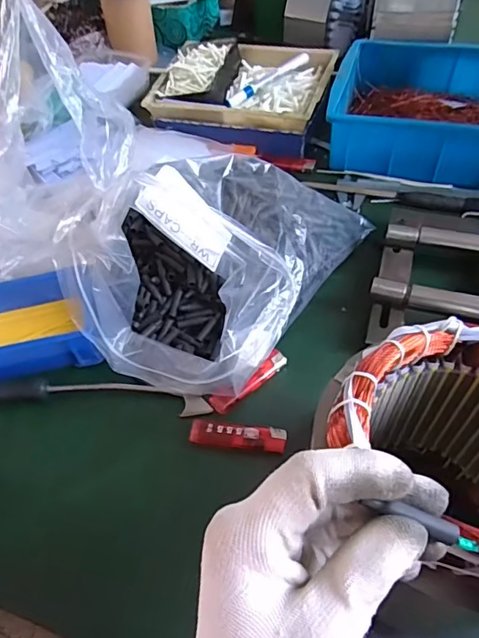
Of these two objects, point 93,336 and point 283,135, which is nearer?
point 93,336

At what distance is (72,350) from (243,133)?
410 millimetres

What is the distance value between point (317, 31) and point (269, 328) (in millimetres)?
589

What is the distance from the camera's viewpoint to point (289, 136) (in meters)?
0.691

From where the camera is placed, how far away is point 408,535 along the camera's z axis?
169 mm

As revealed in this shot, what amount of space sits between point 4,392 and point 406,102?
62.5 centimetres

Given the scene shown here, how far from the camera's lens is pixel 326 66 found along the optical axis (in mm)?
737

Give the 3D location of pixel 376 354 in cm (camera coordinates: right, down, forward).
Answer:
(7.6, 2.0, 27.7)

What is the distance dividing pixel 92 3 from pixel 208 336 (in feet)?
2.500

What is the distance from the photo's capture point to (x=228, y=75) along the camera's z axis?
2.511ft

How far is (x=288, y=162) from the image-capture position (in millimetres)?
696

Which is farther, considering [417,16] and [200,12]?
[200,12]

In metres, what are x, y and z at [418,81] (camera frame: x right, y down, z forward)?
(0.261, -0.347, 0.742)

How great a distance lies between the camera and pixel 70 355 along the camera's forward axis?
48.0cm

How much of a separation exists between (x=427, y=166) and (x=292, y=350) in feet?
1.061

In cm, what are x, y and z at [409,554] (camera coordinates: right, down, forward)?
(5.8, 8.1, 16.8)

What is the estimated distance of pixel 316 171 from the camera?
0.686 meters

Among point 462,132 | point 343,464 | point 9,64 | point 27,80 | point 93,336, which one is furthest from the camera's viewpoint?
point 27,80

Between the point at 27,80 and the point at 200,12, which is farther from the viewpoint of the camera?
the point at 200,12

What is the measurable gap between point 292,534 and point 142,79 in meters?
0.853

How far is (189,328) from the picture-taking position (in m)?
0.508

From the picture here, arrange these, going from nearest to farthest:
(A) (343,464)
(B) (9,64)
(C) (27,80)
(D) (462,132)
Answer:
(A) (343,464), (B) (9,64), (D) (462,132), (C) (27,80)

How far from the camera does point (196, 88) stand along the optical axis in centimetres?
72.0
